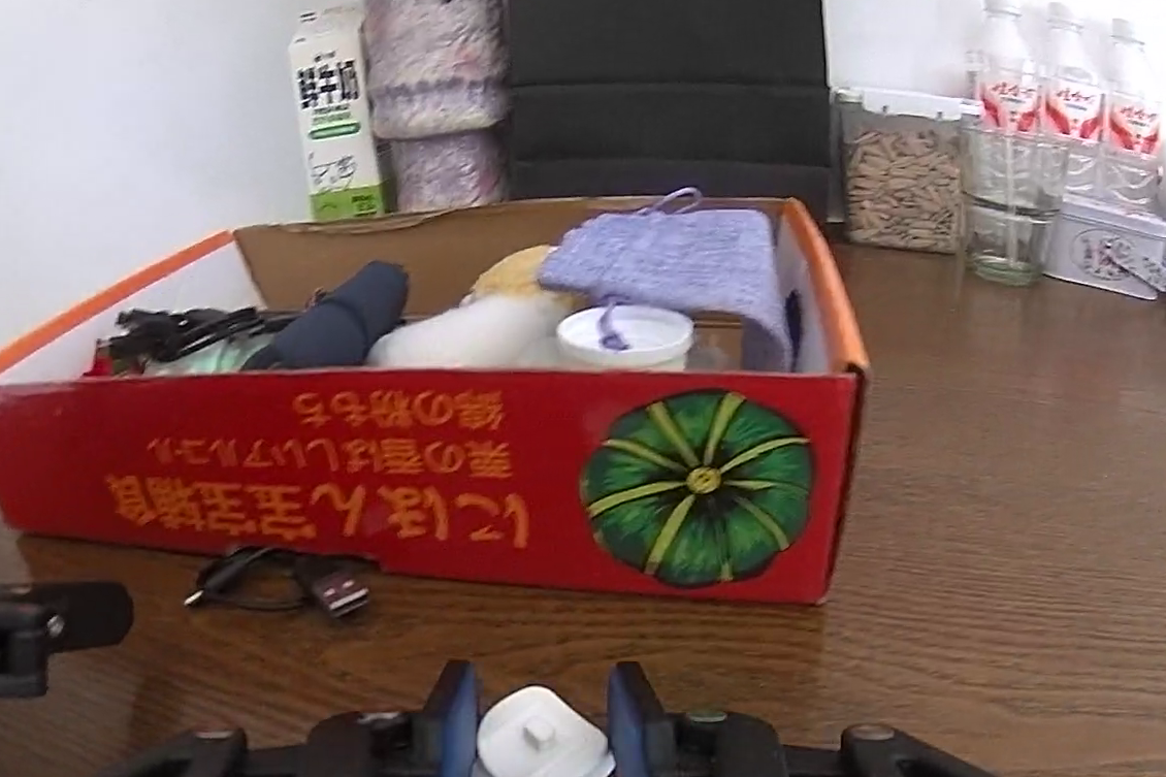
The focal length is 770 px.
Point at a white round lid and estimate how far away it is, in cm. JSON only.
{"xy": [623, 336], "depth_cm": 22.6}
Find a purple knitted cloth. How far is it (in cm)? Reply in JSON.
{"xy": [677, 249], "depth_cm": 26.8}
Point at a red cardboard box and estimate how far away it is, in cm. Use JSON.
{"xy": [387, 476], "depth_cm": 20.9}
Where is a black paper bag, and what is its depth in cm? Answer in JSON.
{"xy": [665, 22], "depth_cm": 49.6}
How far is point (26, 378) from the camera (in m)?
0.28
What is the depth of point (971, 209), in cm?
46.9
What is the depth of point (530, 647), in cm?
20.5
